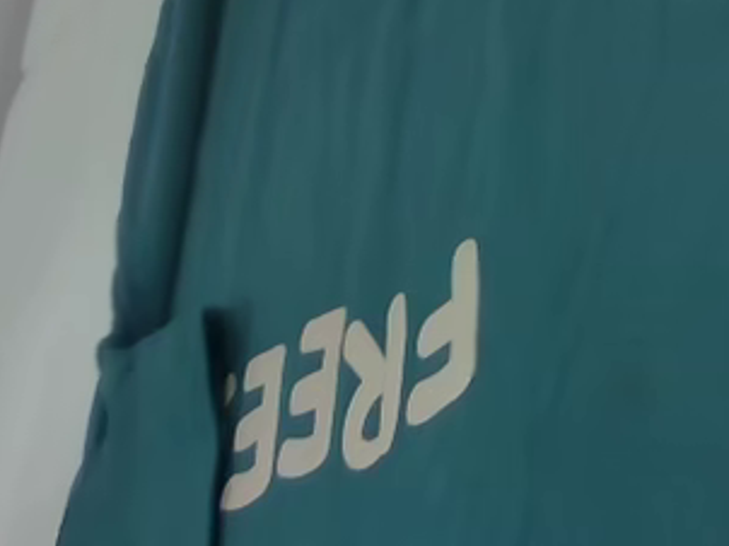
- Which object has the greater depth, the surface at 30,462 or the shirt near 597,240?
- My answer is the surface at 30,462.
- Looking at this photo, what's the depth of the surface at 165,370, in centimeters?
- That's 55.7 centimeters.
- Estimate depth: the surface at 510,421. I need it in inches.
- 13.9 inches.
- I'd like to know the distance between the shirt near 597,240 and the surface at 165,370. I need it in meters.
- Close to 0.253 meters.
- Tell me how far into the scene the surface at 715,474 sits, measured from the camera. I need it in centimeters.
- I'd estimate 28.2 centimeters.
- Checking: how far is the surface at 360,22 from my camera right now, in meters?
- 0.519 meters, roughly.
